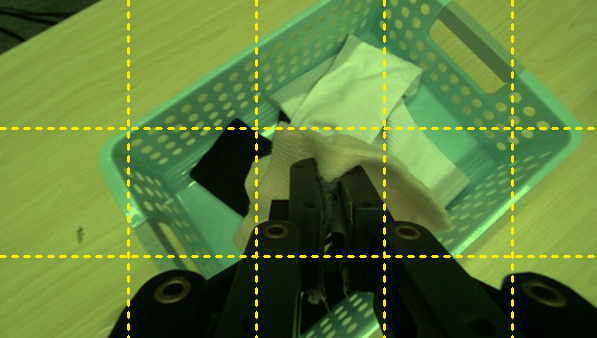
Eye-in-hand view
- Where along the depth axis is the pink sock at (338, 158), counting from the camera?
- Approximately 0.108 m.
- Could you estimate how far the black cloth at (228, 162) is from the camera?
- Approximately 0.290 m.
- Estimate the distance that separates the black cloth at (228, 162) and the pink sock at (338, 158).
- Approximately 0.199 m.
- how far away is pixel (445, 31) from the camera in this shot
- Approximately 0.342 m.
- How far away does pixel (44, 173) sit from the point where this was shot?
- Approximately 0.296 m.
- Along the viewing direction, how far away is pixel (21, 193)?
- Approximately 0.292 m.
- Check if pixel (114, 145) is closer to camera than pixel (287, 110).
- Yes.
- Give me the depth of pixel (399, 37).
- Approximately 0.308 m.
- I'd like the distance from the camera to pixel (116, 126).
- Approximately 0.309 m.
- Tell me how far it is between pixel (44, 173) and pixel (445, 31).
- Approximately 0.446 m.
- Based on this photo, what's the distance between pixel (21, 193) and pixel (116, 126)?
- Approximately 0.106 m.
